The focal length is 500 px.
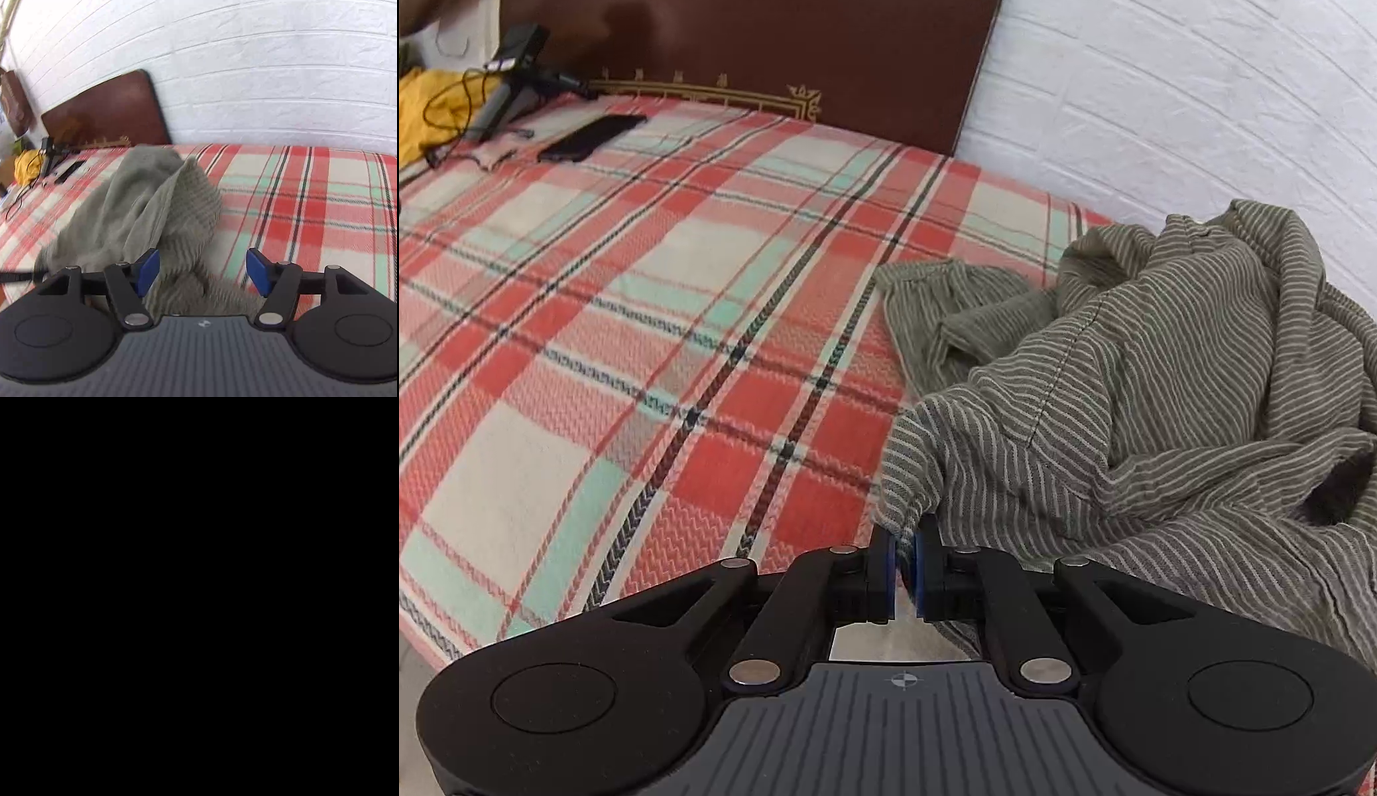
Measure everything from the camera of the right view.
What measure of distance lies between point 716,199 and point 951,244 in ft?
0.638

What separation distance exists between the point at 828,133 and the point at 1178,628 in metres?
0.553

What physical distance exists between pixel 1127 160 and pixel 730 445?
1.690 feet

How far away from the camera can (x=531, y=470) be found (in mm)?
187

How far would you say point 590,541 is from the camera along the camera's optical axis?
0.573ft

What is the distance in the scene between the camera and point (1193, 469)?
0.505 ft

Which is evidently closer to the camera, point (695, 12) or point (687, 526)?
point (687, 526)

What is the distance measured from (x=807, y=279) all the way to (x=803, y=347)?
0.213 ft

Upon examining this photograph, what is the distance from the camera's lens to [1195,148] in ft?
1.408

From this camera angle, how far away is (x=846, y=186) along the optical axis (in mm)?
412

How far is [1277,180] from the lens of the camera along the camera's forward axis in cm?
40.7

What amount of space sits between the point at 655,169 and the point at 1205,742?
0.500 m

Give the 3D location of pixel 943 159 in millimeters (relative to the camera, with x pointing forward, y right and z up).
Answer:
(495, 59, 260)

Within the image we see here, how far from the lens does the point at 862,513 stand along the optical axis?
0.210m

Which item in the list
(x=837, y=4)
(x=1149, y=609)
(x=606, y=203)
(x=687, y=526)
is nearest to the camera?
(x=1149, y=609)

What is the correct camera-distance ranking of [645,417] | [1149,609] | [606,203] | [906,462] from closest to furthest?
[1149,609], [906,462], [645,417], [606,203]

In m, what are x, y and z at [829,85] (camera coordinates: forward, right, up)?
(0.496, -0.070, 0.365)

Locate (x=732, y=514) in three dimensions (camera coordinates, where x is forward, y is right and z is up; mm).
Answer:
(198, -66, -49)

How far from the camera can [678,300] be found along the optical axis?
0.916 ft

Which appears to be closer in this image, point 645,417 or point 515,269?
point 645,417

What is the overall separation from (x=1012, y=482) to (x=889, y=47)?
1.677 ft

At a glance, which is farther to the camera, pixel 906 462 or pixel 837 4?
pixel 837 4

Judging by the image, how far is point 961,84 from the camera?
45.9 centimetres
